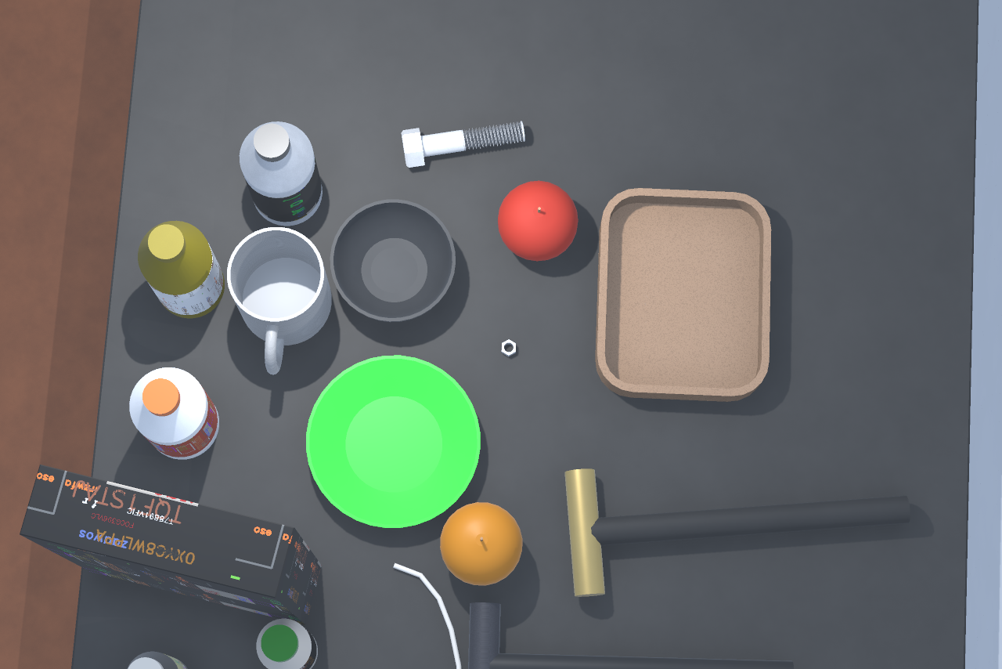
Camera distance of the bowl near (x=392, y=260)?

Its depth is about 1.94 m.

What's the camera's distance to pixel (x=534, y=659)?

Somewhere near 1.85 m.

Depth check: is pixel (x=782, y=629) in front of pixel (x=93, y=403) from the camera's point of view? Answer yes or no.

Yes.

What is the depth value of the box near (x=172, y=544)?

1.59 m from the camera.

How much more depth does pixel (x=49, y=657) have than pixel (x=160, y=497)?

0.99 m.

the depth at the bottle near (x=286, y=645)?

That's 1.75 m.

